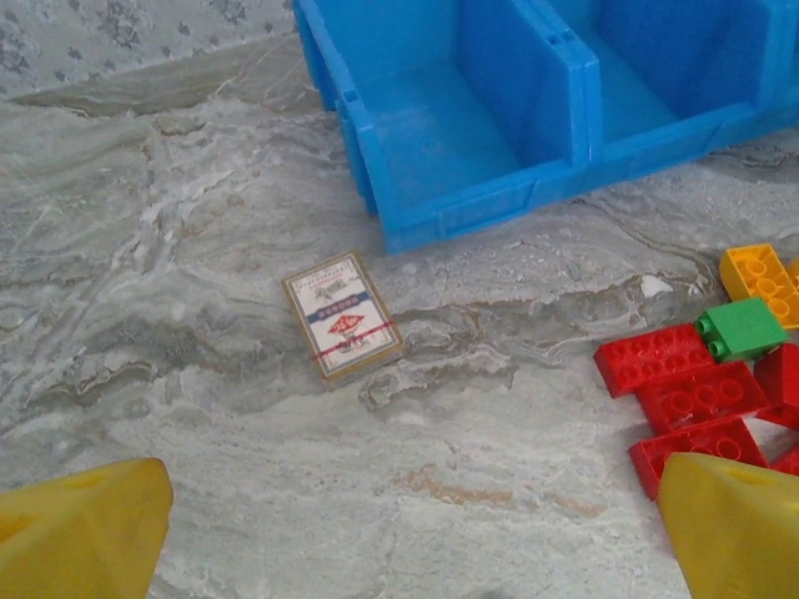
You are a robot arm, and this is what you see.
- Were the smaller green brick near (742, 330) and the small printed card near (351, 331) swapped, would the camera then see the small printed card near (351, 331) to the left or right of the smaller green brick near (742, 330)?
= right
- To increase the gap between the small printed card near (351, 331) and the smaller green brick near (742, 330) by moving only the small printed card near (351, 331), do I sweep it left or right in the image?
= left
